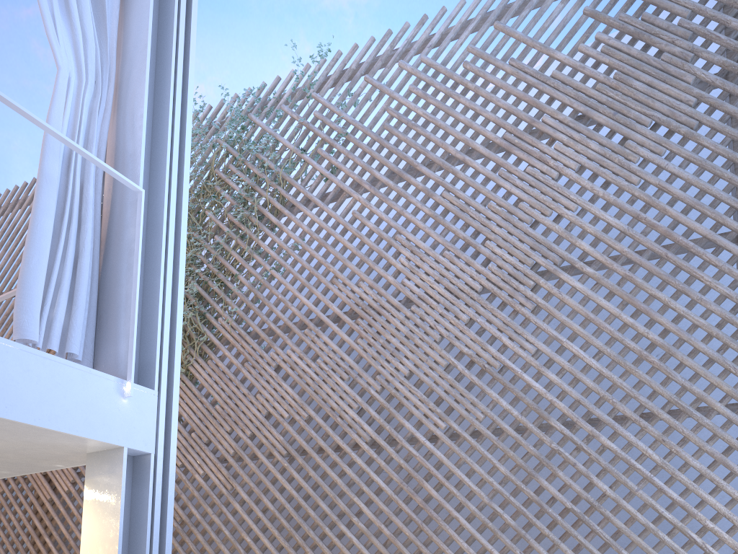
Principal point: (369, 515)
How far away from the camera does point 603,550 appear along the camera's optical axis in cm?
268

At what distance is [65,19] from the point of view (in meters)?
1.51

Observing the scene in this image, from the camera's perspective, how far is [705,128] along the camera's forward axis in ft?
11.9

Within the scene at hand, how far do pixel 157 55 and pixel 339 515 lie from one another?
210 cm

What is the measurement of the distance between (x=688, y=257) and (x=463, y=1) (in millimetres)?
2039

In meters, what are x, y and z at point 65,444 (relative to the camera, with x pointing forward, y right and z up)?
(1.42, -0.73, 0.17)

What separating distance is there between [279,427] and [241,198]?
187cm

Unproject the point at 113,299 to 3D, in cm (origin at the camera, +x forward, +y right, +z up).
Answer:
(152, -66, 56)

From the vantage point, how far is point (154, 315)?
1.56 m

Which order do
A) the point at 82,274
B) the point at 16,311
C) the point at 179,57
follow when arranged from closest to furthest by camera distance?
the point at 16,311
the point at 82,274
the point at 179,57

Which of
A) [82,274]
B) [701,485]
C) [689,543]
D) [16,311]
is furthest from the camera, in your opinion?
[701,485]

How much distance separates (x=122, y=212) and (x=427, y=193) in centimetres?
214

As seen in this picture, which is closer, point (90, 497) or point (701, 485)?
point (90, 497)

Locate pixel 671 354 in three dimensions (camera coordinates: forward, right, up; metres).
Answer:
(2.61, 1.33, 0.71)

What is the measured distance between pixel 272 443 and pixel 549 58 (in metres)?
2.48

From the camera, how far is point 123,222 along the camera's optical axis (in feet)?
5.04

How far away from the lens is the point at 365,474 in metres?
4.64

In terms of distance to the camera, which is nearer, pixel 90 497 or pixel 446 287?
pixel 90 497

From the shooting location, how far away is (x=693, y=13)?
278cm

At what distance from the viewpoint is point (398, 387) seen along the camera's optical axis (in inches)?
124

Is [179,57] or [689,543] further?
[689,543]

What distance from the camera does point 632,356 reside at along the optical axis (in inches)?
146

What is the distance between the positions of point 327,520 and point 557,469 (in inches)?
93.5
